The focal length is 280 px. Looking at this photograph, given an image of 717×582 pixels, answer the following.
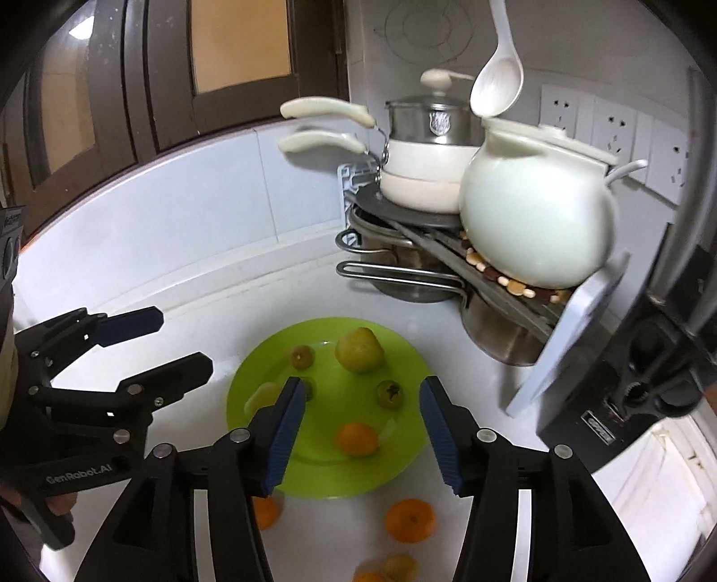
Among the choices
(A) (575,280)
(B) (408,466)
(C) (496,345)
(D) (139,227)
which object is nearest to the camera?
(A) (575,280)

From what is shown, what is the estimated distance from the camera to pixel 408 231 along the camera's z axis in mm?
301

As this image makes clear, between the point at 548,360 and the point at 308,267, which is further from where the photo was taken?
the point at 308,267

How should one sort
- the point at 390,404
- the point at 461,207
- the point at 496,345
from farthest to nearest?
the point at 496,345
the point at 390,404
the point at 461,207

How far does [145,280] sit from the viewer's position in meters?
0.377

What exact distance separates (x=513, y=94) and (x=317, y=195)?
349mm

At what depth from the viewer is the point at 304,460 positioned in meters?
0.226

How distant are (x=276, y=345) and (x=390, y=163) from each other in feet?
0.889

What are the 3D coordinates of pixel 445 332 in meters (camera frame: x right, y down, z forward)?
(0.109, 0.033, 0.351)

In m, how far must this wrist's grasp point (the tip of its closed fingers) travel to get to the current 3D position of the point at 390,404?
0.140

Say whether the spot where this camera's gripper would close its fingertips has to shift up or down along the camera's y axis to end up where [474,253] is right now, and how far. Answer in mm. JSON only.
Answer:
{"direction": "up", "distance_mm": 89}

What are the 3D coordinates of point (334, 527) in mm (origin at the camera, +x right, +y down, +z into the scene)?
(-25, 190, 182)

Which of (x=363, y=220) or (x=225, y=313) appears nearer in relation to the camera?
(x=363, y=220)

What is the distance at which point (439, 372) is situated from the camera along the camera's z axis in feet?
1.002

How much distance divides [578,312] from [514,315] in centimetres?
6.2

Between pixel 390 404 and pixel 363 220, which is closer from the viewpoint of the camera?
pixel 390 404

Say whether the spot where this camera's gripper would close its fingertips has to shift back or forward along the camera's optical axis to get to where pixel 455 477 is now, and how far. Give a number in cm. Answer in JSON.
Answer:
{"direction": "back", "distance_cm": 6.3}

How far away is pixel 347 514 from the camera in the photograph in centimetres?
19.2

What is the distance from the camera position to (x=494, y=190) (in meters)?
0.178

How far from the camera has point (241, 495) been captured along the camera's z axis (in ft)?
0.166

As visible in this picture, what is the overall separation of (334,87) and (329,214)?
25.1 centimetres

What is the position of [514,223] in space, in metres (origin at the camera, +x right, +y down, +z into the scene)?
(0.111, -0.062, 0.174)

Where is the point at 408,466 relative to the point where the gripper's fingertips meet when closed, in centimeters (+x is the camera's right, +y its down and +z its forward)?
(3.8, 10.2, 8.0)

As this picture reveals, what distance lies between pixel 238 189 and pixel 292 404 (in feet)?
1.299

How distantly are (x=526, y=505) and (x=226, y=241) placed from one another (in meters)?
0.545

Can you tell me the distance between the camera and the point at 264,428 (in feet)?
0.267

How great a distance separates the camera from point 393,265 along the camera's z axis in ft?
1.140
